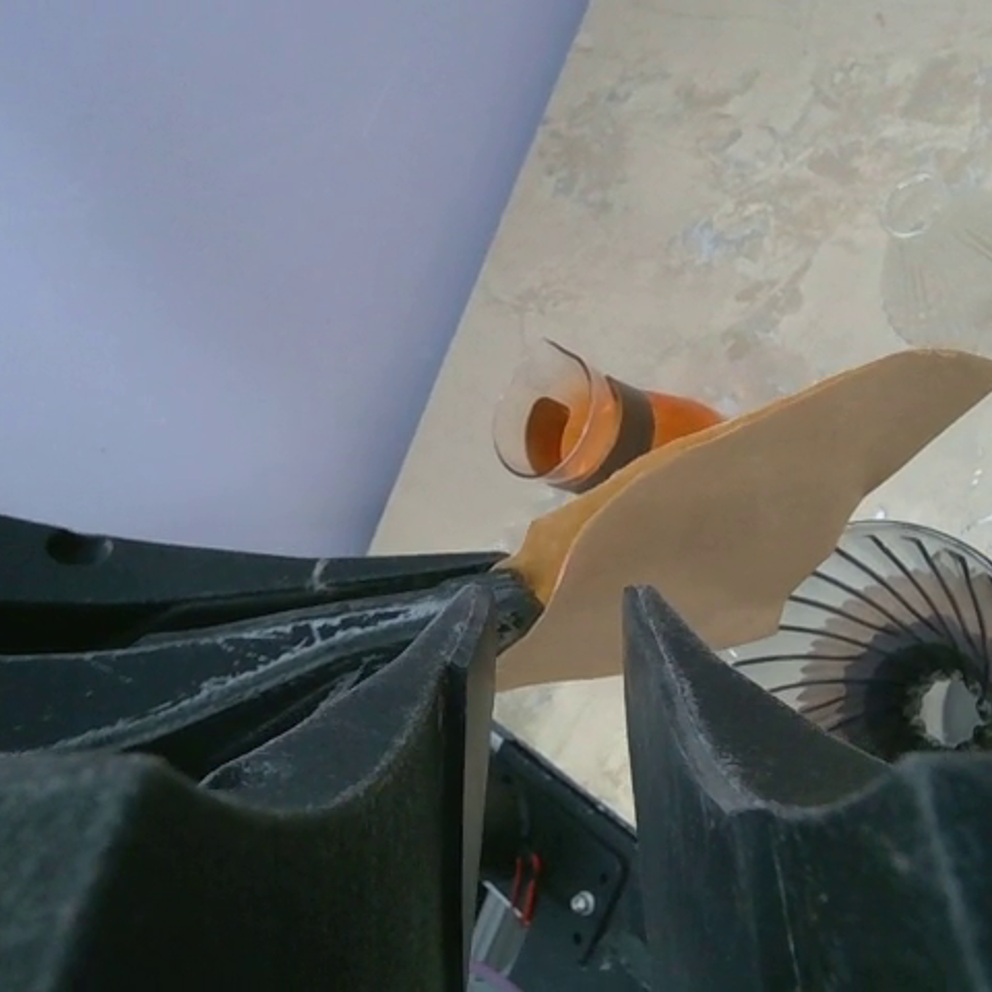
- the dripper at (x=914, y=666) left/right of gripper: Right.
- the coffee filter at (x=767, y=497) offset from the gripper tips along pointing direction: 3.4 cm.
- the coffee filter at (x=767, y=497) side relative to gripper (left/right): Right.
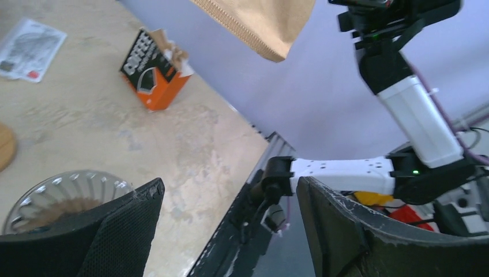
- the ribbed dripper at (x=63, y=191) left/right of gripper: Left.
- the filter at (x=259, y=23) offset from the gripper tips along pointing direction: 10.2 cm.
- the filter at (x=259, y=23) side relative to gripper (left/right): Right.
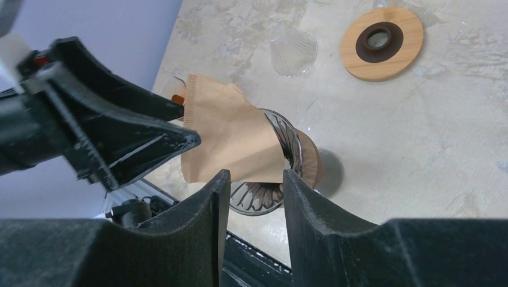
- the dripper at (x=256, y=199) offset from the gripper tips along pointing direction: 4.9 cm.
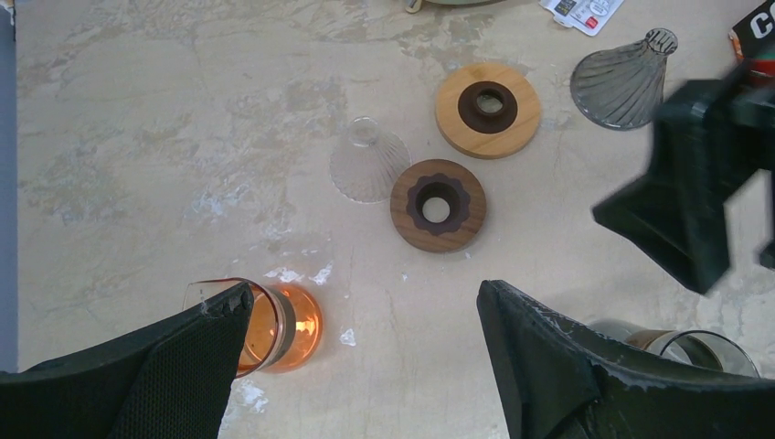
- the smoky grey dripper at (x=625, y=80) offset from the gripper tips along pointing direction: 33.6 cm.
